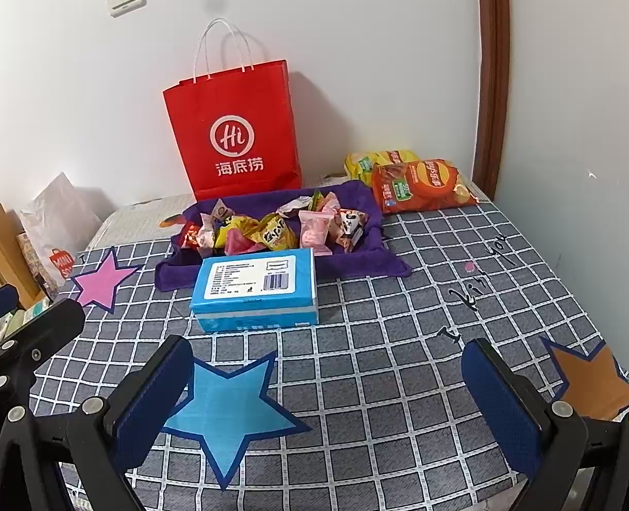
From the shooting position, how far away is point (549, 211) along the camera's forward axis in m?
0.523

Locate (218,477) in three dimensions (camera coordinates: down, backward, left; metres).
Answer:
(0.219, -0.247, 0.097)

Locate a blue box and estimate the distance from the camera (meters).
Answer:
(257, 289), 0.370 meters

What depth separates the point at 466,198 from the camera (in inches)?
21.33

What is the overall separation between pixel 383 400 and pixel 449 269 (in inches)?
8.88

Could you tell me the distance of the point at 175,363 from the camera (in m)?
0.094

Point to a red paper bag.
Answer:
[234, 130]

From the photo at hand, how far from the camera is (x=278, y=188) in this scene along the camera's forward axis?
2.039ft

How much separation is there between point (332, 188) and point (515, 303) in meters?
0.383

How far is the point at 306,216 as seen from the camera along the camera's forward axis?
480mm

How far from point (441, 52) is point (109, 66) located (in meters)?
0.751

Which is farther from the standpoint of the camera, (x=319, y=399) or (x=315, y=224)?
(x=315, y=224)

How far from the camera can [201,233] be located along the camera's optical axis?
0.481 metres

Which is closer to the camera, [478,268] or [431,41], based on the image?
[478,268]

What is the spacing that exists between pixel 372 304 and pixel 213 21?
615 mm

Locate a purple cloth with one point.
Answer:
[177, 276]

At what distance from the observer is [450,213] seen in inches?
21.46

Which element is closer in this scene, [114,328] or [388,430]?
[388,430]

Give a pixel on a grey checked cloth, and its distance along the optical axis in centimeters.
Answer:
[399, 310], 39.2 centimeters

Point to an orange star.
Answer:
[590, 374]

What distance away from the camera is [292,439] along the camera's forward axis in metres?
0.279

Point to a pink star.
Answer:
(103, 284)

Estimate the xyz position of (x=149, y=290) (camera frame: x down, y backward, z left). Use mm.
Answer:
(59, -470, 271)
